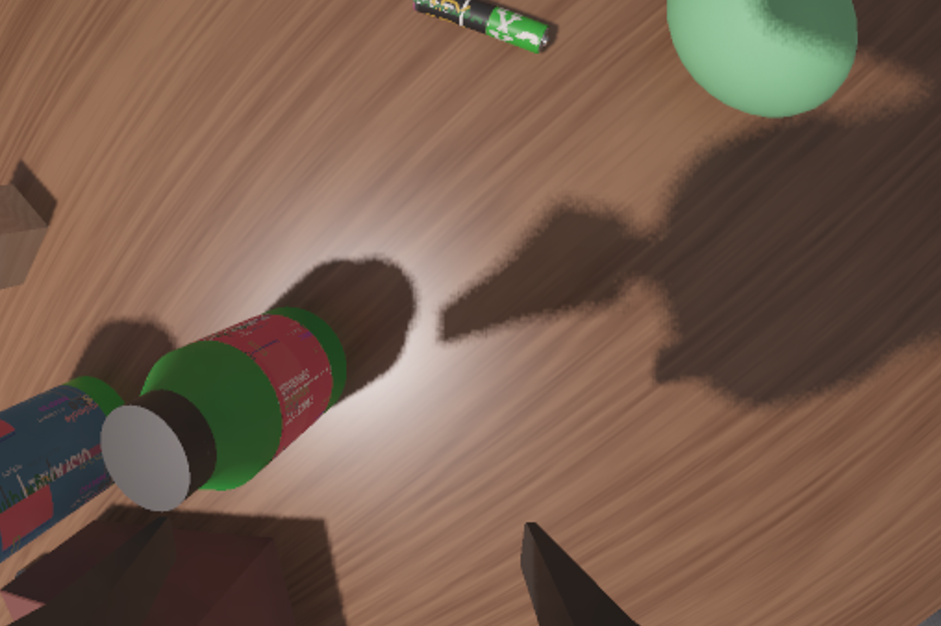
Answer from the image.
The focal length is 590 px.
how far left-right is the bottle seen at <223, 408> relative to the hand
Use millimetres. left: 34
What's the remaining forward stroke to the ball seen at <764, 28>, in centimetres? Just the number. 0.9
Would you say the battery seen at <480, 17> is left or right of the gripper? right
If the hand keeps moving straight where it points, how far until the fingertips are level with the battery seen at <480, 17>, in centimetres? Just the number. 7.1
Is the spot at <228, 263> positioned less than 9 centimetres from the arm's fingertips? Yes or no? No
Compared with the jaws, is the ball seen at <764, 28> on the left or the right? right
